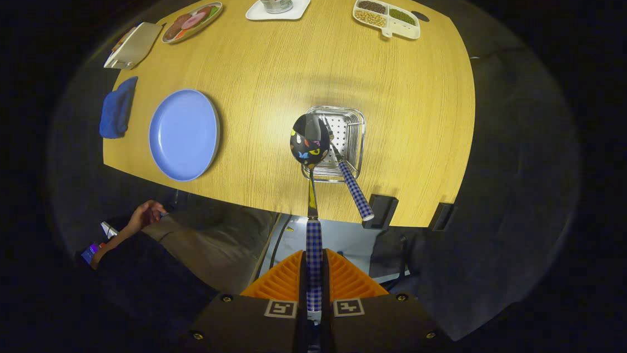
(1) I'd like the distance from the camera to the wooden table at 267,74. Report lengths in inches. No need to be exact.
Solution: 11 inches.
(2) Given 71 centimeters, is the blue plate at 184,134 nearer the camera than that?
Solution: Yes.
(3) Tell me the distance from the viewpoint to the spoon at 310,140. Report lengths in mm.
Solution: 161 millimeters.
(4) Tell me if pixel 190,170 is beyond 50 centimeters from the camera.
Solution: No.
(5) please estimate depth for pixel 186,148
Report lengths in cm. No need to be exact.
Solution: 32 centimeters.
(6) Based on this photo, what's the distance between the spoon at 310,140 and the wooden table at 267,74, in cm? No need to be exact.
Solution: 23 centimeters.
